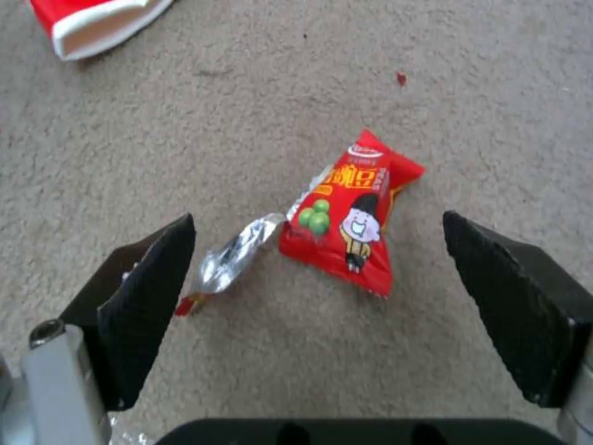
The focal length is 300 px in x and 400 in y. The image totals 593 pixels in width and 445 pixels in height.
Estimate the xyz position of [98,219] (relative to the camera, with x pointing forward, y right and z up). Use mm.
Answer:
(146, -100, 1)

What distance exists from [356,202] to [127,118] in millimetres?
129

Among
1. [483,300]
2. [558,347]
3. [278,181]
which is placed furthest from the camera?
[278,181]

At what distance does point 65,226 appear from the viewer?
14.4 cm

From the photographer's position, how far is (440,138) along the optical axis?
0.521 ft

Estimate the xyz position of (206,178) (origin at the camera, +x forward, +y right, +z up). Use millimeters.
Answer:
(153, -48, 17)

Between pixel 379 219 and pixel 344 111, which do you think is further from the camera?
pixel 344 111

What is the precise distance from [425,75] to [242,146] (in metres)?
0.109

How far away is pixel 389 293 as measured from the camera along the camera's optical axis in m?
0.136

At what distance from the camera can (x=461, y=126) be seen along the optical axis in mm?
160

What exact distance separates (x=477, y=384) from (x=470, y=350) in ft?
0.034

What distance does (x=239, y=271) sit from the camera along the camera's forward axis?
13.2cm

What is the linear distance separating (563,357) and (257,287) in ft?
0.345

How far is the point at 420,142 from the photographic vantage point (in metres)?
0.159

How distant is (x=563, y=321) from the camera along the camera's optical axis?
0.227 ft

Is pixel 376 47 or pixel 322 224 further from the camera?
pixel 376 47

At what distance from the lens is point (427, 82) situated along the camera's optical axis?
0.554 feet

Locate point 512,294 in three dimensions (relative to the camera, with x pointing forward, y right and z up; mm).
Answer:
(85, 62, -16)

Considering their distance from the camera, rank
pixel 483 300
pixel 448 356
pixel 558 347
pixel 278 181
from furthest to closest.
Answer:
pixel 278 181 → pixel 448 356 → pixel 483 300 → pixel 558 347

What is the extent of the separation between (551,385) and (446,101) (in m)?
0.124

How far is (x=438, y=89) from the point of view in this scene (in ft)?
0.549

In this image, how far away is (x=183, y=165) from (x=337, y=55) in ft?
0.326
